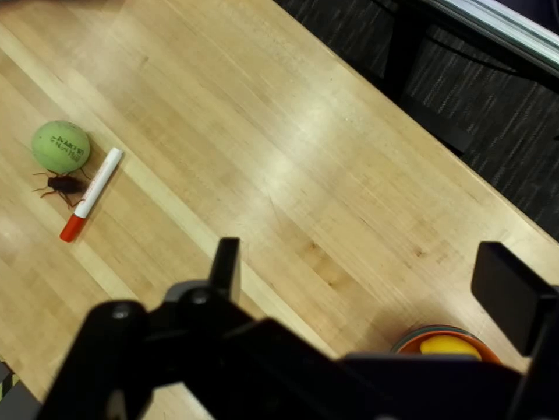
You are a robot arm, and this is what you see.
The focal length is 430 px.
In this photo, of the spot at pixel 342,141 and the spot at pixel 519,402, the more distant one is the spot at pixel 342,141.
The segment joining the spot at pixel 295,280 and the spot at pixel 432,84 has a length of 1150 millimetres.
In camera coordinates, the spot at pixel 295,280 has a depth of 515 millimetres.
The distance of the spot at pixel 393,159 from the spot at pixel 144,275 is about 341 millimetres.
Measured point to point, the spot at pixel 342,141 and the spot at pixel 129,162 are 273 millimetres apart.
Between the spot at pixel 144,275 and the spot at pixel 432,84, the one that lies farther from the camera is the spot at pixel 432,84.
